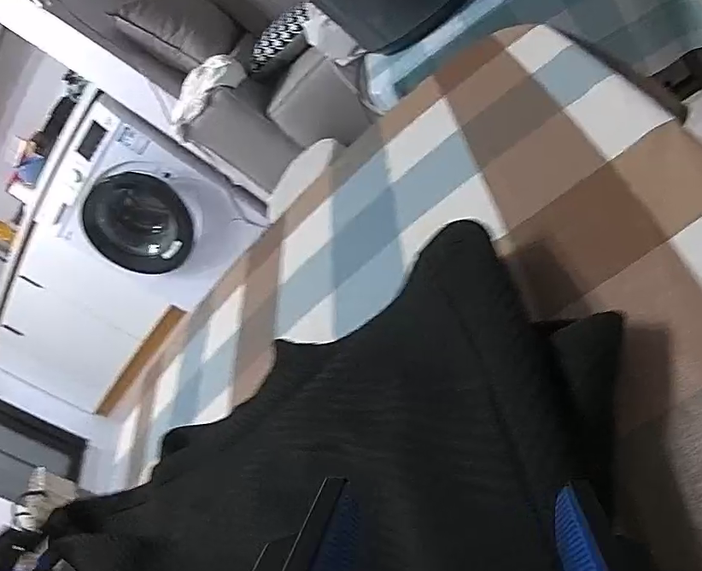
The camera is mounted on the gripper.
- what depth is the spot at pixel (459, 214) at
Measure in metres.
= 0.3
- Please give distance of the spot at pixel (161, 283) from the spot at pixel (117, 361). Measure in metres.
= 0.9
- Is the spot at pixel (197, 274) or is the spot at pixel (193, 161) the farther one from the camera?
= spot at pixel (197, 274)
- ok so the spot at pixel (161, 283) and the spot at pixel (117, 361), which one is further away from the camera in this shot
= spot at pixel (117, 361)
- Which is the closer of the two, the spot at pixel (20, 153) or the spot at pixel (620, 137)?
= spot at pixel (620, 137)
